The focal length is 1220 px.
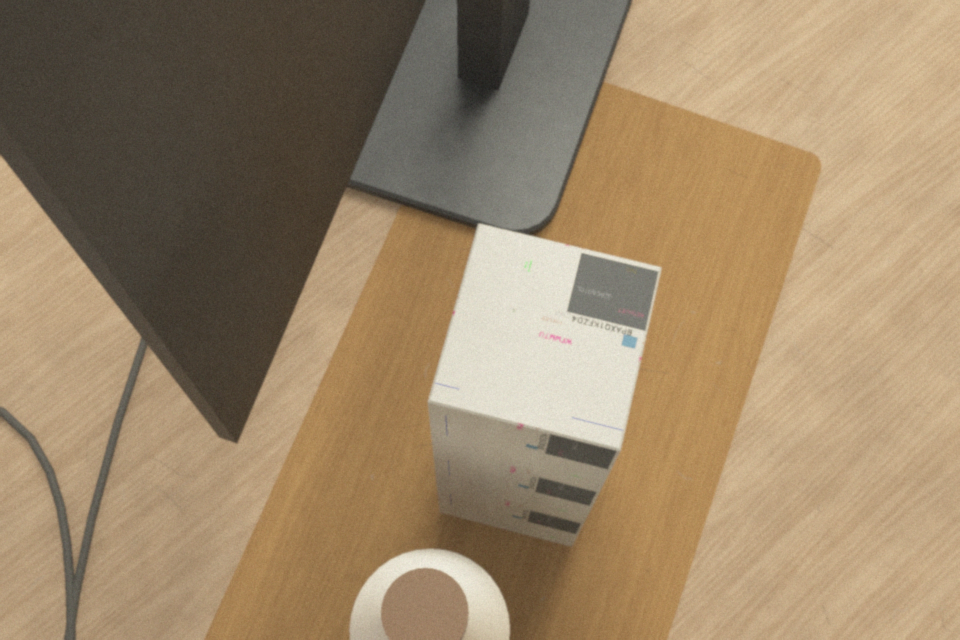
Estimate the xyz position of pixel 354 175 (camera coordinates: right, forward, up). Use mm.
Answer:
(-70, 681, 81)

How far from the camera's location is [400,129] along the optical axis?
0.691 meters

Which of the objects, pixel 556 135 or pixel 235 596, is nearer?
pixel 235 596

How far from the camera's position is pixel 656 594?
0.615m

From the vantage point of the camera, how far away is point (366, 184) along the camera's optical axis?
2.228ft

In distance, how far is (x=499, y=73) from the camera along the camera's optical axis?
68.2cm

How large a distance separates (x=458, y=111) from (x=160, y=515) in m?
0.275

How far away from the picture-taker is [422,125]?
69.2 cm

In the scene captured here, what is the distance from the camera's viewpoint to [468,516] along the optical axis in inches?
24.30

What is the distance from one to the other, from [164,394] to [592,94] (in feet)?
0.957

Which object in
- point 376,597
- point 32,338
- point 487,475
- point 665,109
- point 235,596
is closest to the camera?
point 376,597

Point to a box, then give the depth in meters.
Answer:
[536,381], 0.435 meters

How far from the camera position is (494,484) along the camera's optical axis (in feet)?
1.741

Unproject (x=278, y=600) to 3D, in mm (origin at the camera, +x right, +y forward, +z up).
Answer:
(-101, 612, -141)

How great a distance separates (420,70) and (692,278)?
0.196 m

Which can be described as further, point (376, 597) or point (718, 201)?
point (718, 201)

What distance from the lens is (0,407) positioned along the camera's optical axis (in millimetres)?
642

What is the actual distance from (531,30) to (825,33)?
6.96 inches
